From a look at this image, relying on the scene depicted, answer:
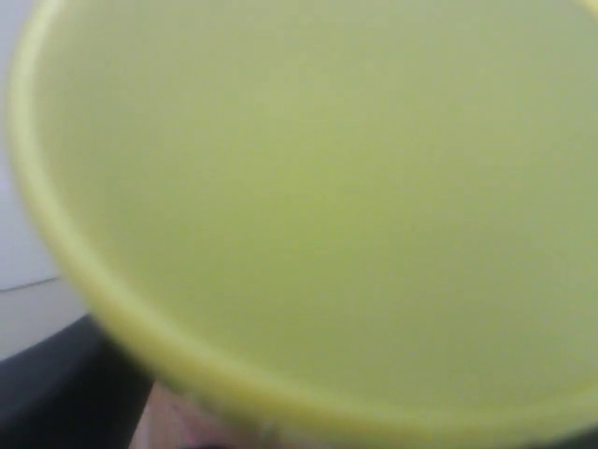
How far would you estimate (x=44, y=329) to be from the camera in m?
0.360

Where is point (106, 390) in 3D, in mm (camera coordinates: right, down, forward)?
(-29, 28, 70)

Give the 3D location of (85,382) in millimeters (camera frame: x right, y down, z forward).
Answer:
(-32, 27, 70)

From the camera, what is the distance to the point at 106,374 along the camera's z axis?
0.074 m

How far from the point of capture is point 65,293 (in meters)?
0.374

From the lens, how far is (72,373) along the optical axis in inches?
2.87

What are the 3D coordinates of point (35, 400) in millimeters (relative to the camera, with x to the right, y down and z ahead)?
(-36, 27, 64)

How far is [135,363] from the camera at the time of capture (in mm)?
81

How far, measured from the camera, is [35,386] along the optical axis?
2.70 inches

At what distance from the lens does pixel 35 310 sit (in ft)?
1.200

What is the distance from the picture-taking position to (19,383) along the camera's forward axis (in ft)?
0.227

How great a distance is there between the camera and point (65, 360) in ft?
0.253
